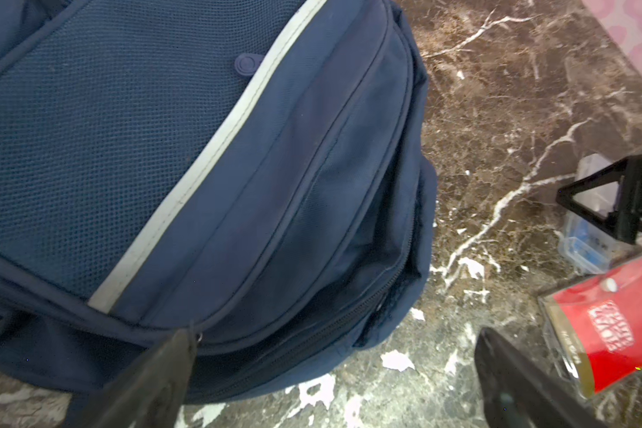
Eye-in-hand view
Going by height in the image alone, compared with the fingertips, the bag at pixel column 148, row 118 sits higher.
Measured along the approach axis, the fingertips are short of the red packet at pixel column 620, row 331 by 11.8 centimetres.
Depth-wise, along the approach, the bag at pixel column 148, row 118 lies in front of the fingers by 8.7 centimetres.
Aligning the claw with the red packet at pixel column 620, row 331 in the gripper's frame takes 27.4 centimetres right and 15.6 centimetres down.
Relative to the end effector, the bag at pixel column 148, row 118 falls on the left.
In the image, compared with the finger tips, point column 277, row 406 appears lower.
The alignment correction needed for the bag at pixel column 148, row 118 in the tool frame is 9.2 centimetres left and 4.5 centimetres up.
